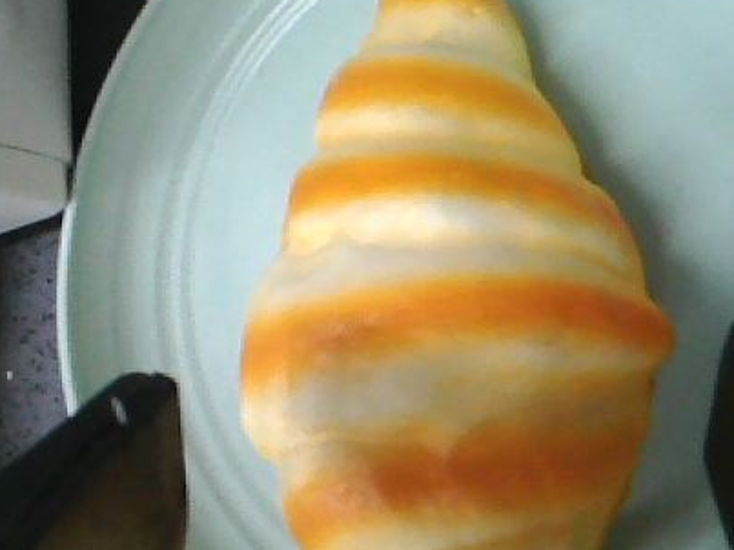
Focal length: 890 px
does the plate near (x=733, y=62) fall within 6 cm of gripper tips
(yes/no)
No.

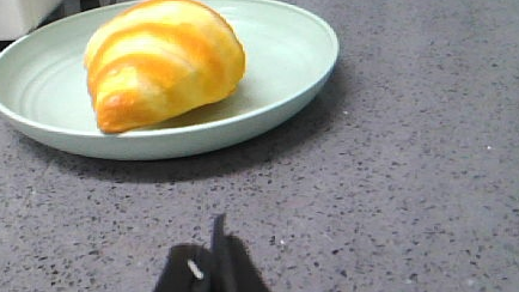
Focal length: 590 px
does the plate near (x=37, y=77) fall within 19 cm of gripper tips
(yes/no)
No.

